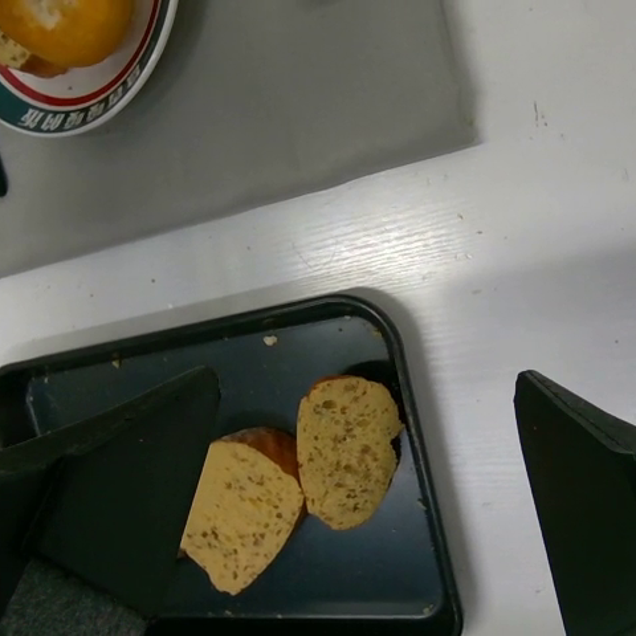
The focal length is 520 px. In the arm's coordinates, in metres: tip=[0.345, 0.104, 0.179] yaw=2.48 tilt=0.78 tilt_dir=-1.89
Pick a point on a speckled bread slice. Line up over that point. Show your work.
Speckled bread slice: at (8, 53)
Going straight down, the gripper lands at: (464, 308)
Error right in the image ≈ -0.281 m
Error up in the image ≈ 0.156 m
Image right, in the arm's axes = (cos(yaw), sin(yaw)) = (cos(2.48), sin(2.48)) = (-0.789, 0.614)
Image up, in the arm's axes = (-sin(yaw), cos(yaw)) = (-0.614, -0.789)
Move = error right × image right + error up × image up = -0.281 × (-0.789, 0.614) + 0.156 × (-0.614, -0.789) = (0.126, -0.296) m
New position = tip + move = (0.345, 0.104) + (0.126, -0.296) = (0.471, -0.192) m
Distance to move = √(0.126² + (-0.296)²) = 0.322 m
Lined up already (within 0.02 m)? 0.322 ≥ 0.02, so no
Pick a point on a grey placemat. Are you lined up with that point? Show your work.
Grey placemat: at (273, 100)
Going straight down, the gripper lands at: (464, 308)
Error right in the image ≈ -0.110 m
Error up in the image ≈ 0.121 m
Image right, in the arm's axes = (cos(yaw), sin(yaw)) = (cos(2.48), sin(2.48)) = (-0.789, 0.614)
Image up, in the arm's axes = (-sin(yaw), cos(yaw)) = (-0.614, -0.789)
Move = error right × image right + error up × image up = -0.110 × (-0.789, 0.614) + 0.121 × (-0.614, -0.789) = (0.012, -0.163) m
New position = tip + move = (0.345, 0.104) + (0.012, -0.163) = (0.357, -0.059) m
Distance to move = √(0.012² + (-0.163)²) = 0.163 m
Lined up (within 0.02 m)? 0.163 ≥ 0.02, so no
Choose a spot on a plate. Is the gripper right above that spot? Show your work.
Plate: at (68, 105)
Going straight down, the gripper lands at: (464, 308)
Error right in the image ≈ -0.254 m
Error up in the image ≈ 0.126 m
Image right, in the arm's axes = (cos(yaw), sin(yaw)) = (cos(2.48), sin(2.48)) = (-0.789, 0.614)
Image up, in the arm's axes = (-sin(yaw), cos(yaw)) = (-0.614, -0.789)
Move = error right × image right + error up × image up = -0.254 × (-0.789, 0.614) + 0.126 × (-0.614, -0.789) = (0.123, -0.255) m
New position = tip + move = (0.345, 0.104) + (0.123, -0.255) = (0.468, -0.151) m
Distance to move = √(0.123² + (-0.255)²) = 0.283 m
Lined up (within 0.02 m)? 0.283 ≥ 0.02, so no
